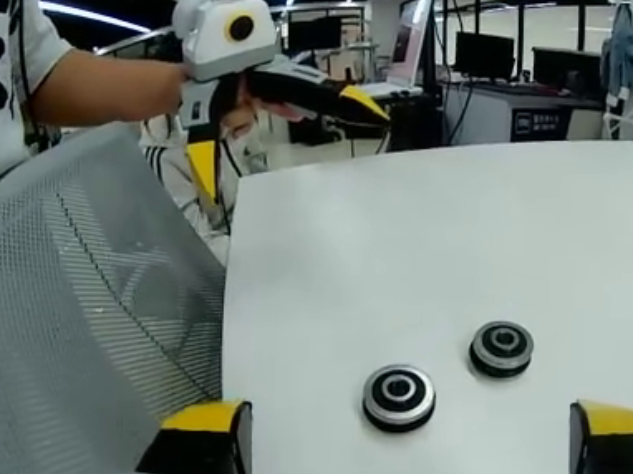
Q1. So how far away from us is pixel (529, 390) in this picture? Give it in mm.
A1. Approximately 179 mm

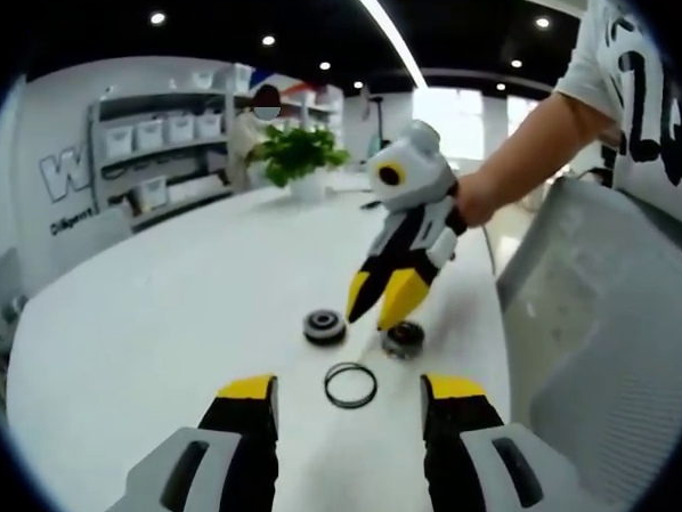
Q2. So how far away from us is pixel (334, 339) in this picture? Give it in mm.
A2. Approximately 230 mm

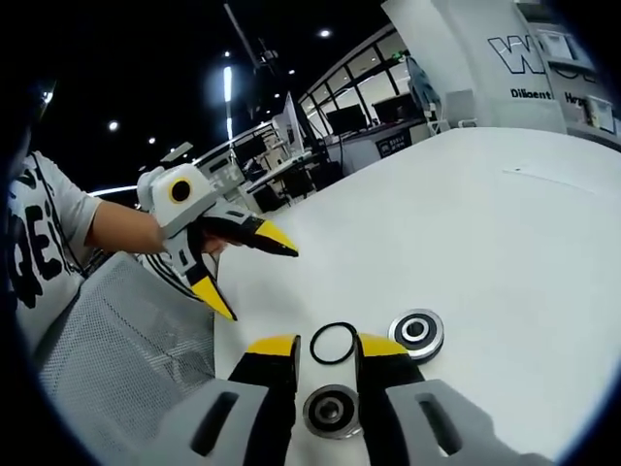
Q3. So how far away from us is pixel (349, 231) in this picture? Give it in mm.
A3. Approximately 334 mm

